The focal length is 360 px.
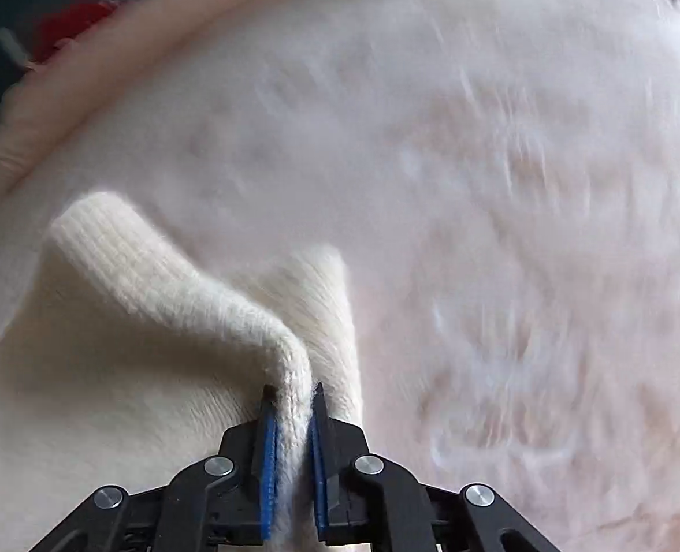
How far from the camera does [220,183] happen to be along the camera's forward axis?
0.805 ft

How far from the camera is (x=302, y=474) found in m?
0.093

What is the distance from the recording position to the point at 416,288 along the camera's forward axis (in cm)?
14.9

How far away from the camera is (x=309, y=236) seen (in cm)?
18.4

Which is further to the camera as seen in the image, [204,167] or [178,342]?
[204,167]

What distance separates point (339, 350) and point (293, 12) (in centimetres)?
61.2

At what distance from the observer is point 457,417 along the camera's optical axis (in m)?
0.113

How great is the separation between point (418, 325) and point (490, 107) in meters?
0.165

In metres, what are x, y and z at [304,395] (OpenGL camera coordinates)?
(-0.011, -0.038, -0.109)

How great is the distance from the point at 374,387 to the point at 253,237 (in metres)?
0.113

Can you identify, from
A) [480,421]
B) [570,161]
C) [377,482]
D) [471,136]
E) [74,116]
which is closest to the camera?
[377,482]

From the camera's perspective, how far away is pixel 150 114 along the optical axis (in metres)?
0.439

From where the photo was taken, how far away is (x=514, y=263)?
0.140 meters

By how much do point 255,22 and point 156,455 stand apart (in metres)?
0.712

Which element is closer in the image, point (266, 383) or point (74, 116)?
point (266, 383)

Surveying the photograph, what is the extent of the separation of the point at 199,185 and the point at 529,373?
25.3cm

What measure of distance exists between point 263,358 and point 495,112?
20.7cm

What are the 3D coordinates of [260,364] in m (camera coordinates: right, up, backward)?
(-0.027, -0.031, -0.119)

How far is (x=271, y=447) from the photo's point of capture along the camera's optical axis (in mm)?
83

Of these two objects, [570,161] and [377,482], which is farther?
[570,161]

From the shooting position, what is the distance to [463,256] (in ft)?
0.496

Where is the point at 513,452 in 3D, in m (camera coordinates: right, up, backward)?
(0.061, -0.057, -0.099)

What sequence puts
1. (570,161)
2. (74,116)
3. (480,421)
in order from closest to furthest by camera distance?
(480,421), (570,161), (74,116)
